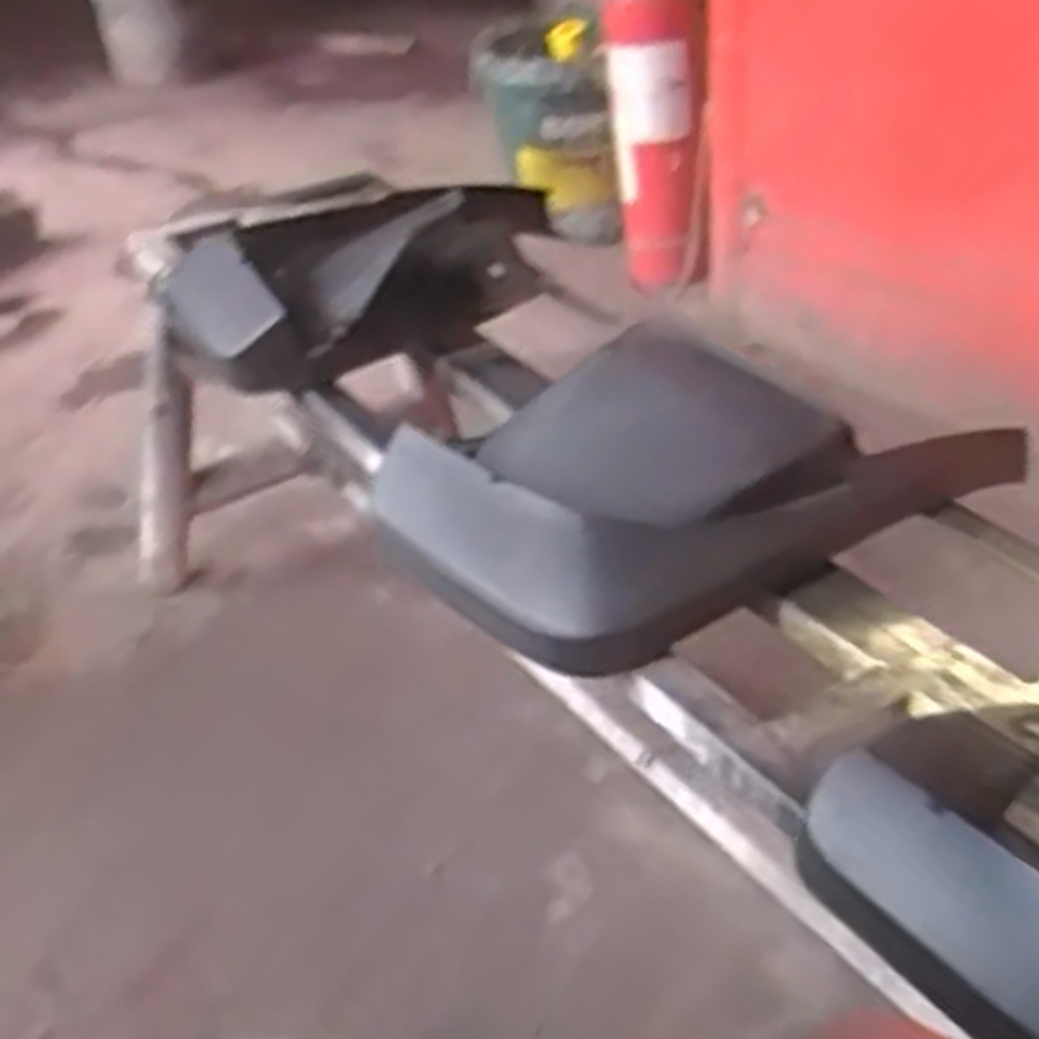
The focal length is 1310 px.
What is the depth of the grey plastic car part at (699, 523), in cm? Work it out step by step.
Edge pixels: (524, 655), (1025, 431)
Actual size ~ 34.5 cm
Apparent size = sqrt((1025 - 524)**2 + (655 - 431)**2) = 549 px
Depth = focal length * actual size / apparent size = 1310 * 34.5 / 549 = 82.3 cm
